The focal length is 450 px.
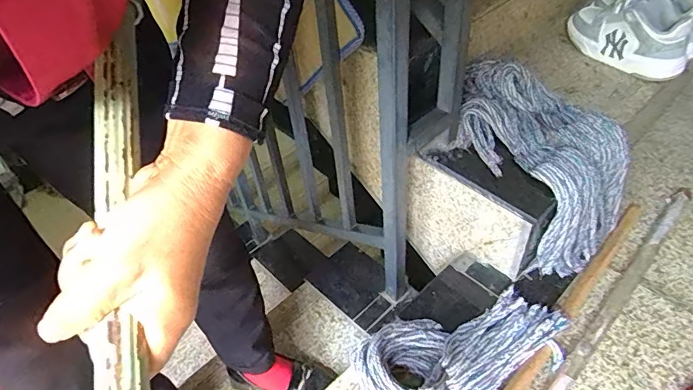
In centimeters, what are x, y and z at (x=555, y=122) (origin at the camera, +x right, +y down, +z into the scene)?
(36.3, -12.6, 78.1)

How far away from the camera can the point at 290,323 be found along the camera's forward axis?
0.94 meters

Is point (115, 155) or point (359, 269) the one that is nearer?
point (115, 155)

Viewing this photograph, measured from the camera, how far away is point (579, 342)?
26.55 inches

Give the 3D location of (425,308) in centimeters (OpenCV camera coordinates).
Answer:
(13.3, 19.3, 76.2)

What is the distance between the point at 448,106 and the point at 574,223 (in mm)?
269

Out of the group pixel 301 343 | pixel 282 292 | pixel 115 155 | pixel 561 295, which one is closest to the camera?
pixel 115 155

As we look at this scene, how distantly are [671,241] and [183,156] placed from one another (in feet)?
2.90

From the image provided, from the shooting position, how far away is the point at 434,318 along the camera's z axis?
0.75 m

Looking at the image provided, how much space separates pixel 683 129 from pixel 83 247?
3.945 feet

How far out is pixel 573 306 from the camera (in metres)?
0.75

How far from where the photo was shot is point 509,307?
0.73 m

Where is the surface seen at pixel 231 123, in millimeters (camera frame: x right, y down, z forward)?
(-65, -40, 255)

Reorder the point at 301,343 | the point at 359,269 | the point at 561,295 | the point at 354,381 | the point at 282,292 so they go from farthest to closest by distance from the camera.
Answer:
the point at 282,292
the point at 359,269
the point at 301,343
the point at 561,295
the point at 354,381

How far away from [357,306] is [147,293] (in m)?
0.76

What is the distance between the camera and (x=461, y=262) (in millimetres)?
821

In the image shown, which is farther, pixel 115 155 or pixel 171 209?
pixel 115 155

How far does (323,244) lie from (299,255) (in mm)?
109

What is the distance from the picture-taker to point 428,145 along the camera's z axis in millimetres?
775

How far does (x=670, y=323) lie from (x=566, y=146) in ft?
1.05

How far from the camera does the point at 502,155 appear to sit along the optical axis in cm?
75.0

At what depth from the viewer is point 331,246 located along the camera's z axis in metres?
1.23

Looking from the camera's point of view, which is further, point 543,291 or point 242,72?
point 543,291
